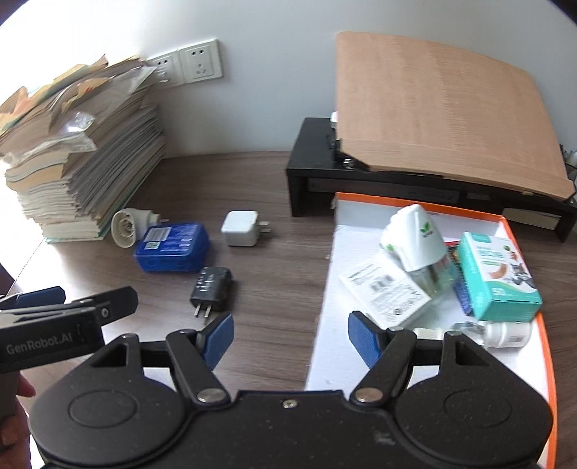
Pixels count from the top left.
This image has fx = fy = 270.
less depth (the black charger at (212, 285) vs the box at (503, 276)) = the box
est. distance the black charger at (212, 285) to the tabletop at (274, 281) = 6.8 cm
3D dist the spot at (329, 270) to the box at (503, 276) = 18.9 cm
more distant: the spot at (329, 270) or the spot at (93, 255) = the spot at (93, 255)
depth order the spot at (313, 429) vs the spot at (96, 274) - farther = the spot at (96, 274)
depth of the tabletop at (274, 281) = 29.4 cm
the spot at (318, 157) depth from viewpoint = 32.5 cm
